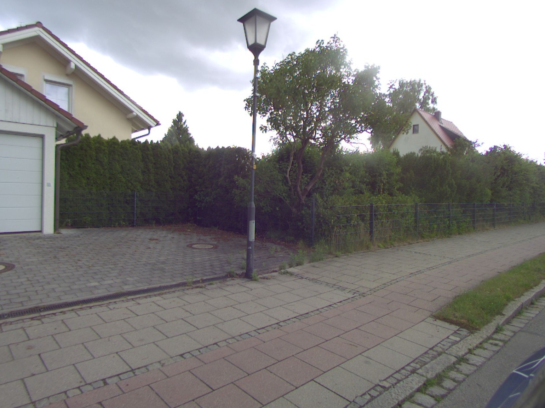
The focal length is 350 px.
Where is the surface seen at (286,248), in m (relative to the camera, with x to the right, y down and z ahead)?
(0.29, 0.98, 8.05)

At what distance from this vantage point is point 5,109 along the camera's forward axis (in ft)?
23.9

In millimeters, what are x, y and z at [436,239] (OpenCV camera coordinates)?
(4827, 1001, 10885)

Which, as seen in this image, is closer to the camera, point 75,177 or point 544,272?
point 544,272

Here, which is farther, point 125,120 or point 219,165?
point 125,120

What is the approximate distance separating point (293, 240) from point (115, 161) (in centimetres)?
599

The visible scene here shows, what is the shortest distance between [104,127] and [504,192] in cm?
1881

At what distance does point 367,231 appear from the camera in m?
9.17

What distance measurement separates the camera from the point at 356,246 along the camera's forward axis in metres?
8.41

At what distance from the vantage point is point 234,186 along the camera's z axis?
10.7 m

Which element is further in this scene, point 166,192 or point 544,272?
point 166,192

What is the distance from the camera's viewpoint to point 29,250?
631 cm

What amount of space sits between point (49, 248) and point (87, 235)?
1619 millimetres

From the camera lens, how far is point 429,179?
45.4ft

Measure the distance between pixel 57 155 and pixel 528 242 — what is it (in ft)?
43.8

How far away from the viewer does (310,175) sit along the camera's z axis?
29.8 feet

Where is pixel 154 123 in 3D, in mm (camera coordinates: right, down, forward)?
(-5463, -3590, 15706)

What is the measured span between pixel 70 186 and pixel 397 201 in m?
9.77

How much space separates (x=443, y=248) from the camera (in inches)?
362

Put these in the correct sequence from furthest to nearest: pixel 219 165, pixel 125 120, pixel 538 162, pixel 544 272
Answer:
pixel 538 162 > pixel 125 120 > pixel 219 165 > pixel 544 272

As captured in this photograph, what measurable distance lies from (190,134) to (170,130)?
2.09 metres

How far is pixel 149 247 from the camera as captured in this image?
7481 millimetres

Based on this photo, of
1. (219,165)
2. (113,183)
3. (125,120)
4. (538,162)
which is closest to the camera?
(113,183)
